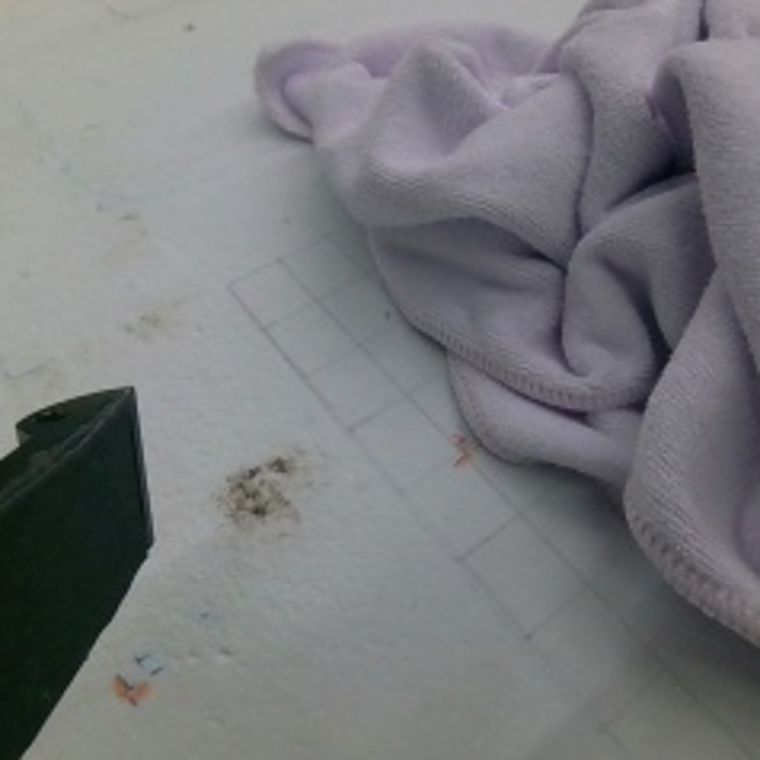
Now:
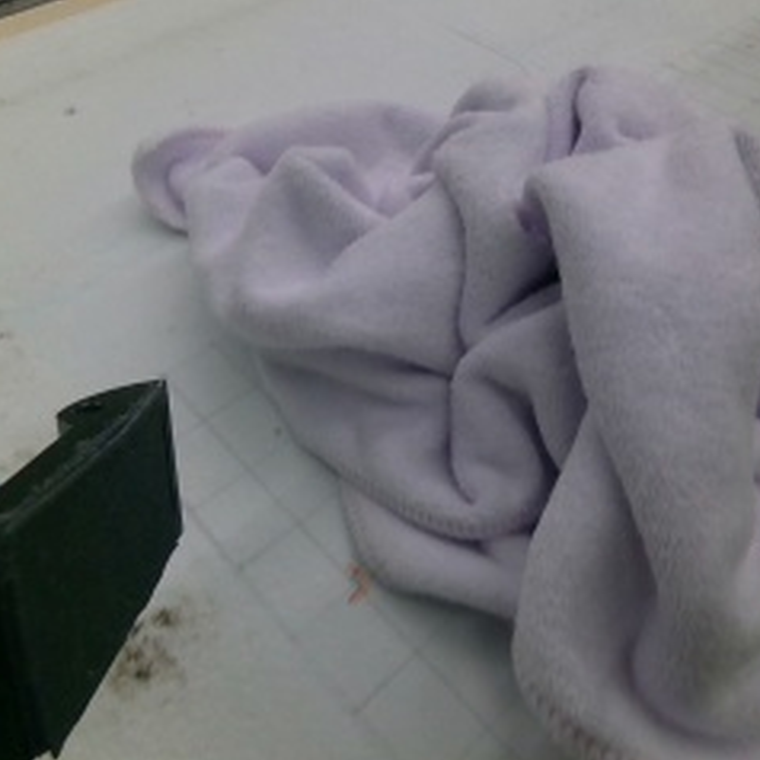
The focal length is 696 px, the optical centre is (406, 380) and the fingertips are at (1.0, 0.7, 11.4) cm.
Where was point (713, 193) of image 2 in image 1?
out of view
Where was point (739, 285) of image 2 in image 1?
out of view
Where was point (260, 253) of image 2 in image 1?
[391, 131]
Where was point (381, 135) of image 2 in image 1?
[493, 56]
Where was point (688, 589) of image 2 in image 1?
out of view
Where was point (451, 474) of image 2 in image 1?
[561, 352]
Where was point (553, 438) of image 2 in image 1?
[668, 317]
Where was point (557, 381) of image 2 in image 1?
[678, 258]
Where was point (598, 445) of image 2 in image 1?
[724, 306]
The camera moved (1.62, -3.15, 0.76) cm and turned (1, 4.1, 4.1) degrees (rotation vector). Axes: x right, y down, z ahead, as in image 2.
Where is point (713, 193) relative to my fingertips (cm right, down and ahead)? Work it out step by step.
Same point in image 1: out of view, so can't triangulate
Depth by eye: about 15.5 cm
Right of the camera = (x - centre x) * depth / focal length = (713 - 406) * 15.5 / 696 = 6.8 cm
Down from the camera = (y - centre y) * depth / focal length = (193 - 380) * 15.5 / 696 = -4.2 cm
Offset = (right, down, depth) - fingertips = (6.8, -4.2, 15.5) - (1.0, 0.7, 11.4) = (5.8, -4.9, 4.1) cm
Between the fingers? no
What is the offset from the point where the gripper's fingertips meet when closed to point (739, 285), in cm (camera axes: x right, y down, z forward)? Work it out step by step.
Same point in image 1: out of view, so can't triangulate
Depth by eye: about 14.3 cm
Right of the camera = (x - centre x) * depth / focal length = (739 - 406) * 14.3 / 696 = 6.8 cm
Down from the camera = (y - centre y) * depth / focal length = (285 - 380) * 14.3 / 696 = -2.0 cm
Offset = (right, down, depth) - fingertips = (6.8, -2.0, 14.3) - (1.0, 0.7, 11.4) = (5.8, -2.7, 2.9) cm
Between the fingers? no
